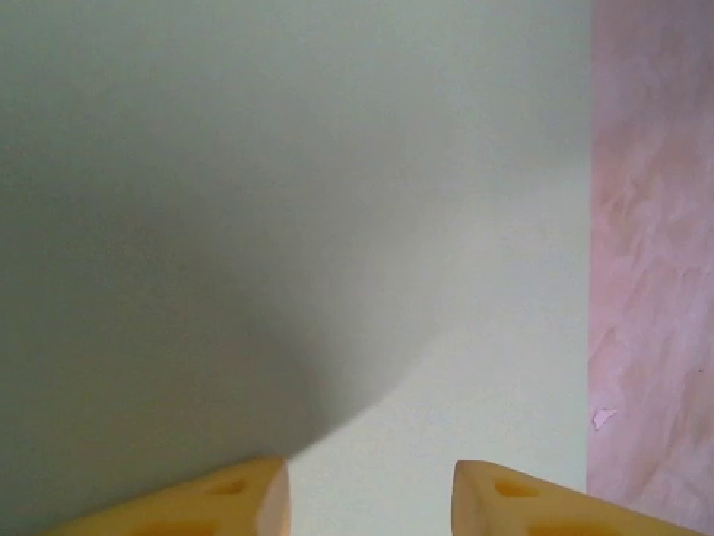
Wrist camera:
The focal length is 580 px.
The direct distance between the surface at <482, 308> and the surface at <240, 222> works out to 6.3 cm.
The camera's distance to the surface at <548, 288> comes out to 14.2 cm.
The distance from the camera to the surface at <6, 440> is 6.7 cm.
